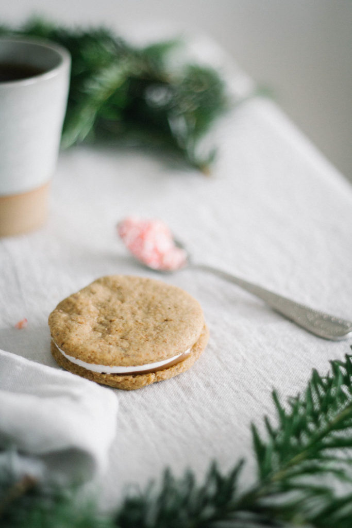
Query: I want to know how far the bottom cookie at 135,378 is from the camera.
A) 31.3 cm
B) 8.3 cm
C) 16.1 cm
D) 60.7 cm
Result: A)
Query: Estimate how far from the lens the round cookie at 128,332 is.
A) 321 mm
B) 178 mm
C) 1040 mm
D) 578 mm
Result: A)
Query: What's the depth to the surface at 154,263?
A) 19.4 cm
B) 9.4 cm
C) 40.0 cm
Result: C)
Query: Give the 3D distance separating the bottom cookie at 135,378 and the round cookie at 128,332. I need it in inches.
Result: 0.8 in
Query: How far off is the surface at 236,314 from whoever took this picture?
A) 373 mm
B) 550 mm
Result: A)
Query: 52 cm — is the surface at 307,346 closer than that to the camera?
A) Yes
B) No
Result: A)
